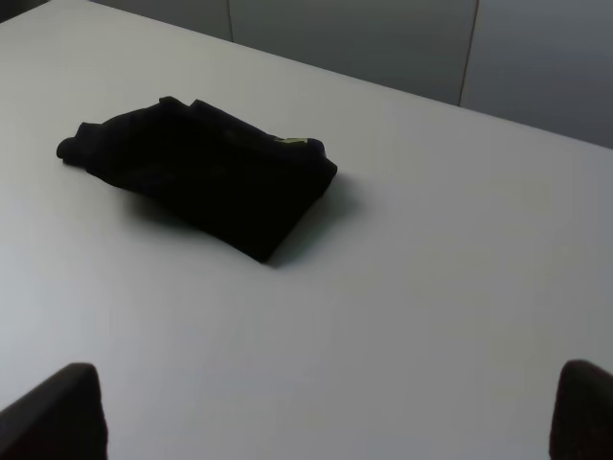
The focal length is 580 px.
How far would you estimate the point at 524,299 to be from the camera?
1.577 feet

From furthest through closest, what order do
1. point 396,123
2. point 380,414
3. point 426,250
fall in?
point 396,123 → point 426,250 → point 380,414

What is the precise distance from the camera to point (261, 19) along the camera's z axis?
86.4 cm

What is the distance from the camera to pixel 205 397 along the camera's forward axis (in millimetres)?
427

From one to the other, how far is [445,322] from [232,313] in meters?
0.175

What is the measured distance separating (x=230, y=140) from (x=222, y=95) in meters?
0.194

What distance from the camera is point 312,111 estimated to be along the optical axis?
69.9 cm

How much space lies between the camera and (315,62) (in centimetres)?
85.8

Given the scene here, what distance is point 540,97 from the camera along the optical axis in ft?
2.348

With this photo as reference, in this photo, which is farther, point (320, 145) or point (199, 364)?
point (320, 145)

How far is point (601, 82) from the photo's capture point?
2.199 ft

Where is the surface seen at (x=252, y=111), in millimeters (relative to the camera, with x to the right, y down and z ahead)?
(-63, -148, 699)

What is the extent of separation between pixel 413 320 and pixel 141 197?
0.995 ft

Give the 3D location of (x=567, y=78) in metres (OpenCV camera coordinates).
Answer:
(0.310, -0.184, 0.687)

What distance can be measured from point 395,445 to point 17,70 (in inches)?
27.68

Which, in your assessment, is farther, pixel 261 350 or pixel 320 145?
pixel 320 145

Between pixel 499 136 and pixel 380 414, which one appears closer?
pixel 380 414

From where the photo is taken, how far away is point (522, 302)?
47.8 cm

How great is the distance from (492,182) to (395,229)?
0.413 ft

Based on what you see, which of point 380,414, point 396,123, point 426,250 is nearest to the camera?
point 380,414

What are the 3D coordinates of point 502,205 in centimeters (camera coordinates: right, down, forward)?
(19.3, -2.8, 56.6)

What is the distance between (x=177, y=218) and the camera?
22.39 inches
